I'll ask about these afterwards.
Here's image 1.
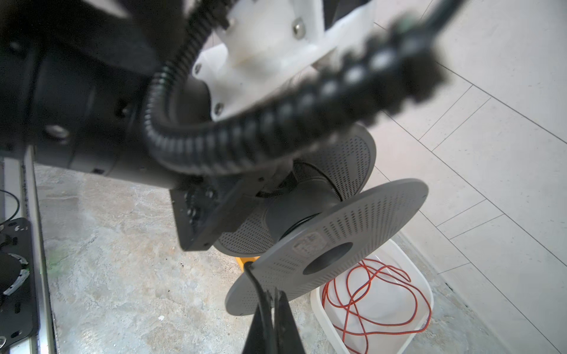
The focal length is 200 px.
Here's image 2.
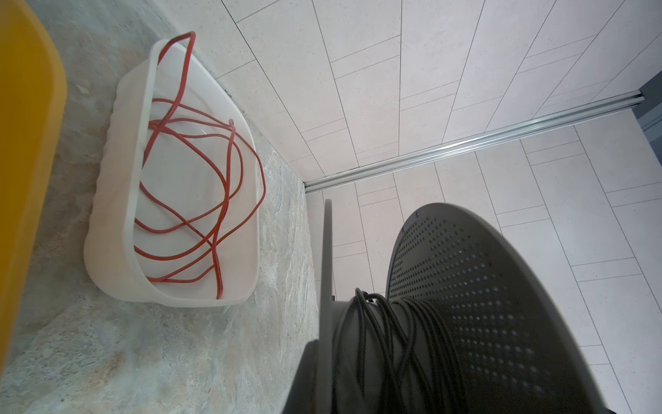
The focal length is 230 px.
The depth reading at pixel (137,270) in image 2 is fifteen centimetres.
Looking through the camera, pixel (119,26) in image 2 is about twenty-five centimetres away.
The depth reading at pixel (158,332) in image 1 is thirty-three centimetres.
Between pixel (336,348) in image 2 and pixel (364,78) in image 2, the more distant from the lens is pixel (364,78) in image 2.
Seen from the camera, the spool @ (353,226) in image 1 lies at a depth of fourteen centimetres.
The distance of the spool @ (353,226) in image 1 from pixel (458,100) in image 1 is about forty-six centimetres.
